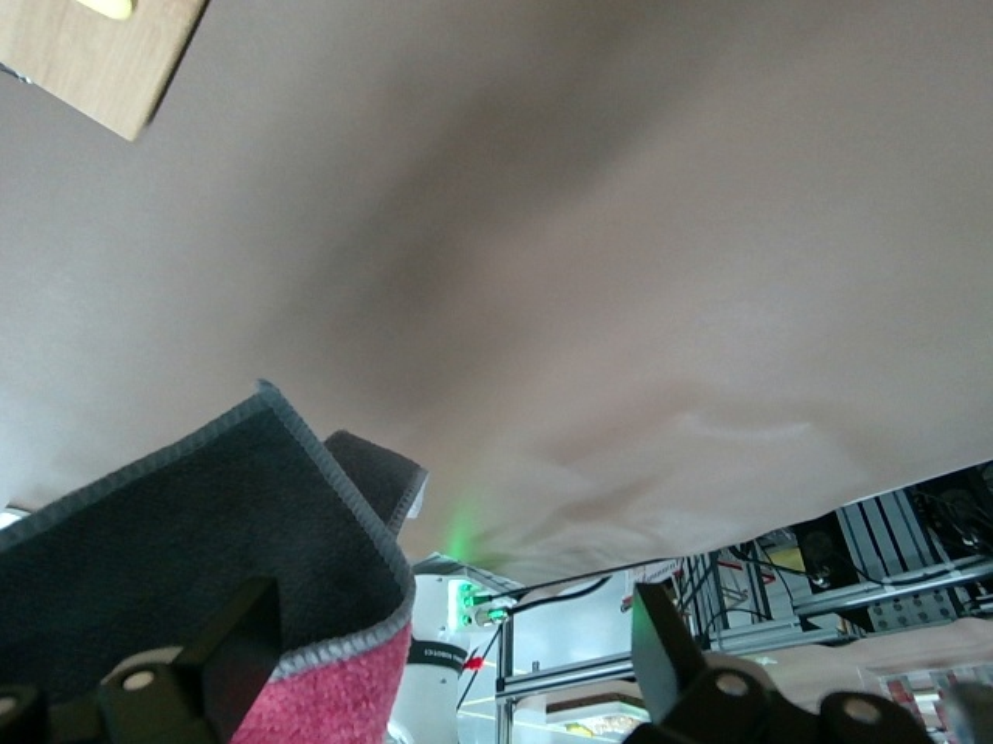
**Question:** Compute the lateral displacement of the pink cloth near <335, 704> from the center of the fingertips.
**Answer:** 3.2 centimeters left, roughly.

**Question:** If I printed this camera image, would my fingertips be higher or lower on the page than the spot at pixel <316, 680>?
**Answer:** The fingertips are higher in the camera image.

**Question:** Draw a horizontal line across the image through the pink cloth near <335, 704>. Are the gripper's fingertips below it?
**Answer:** No.

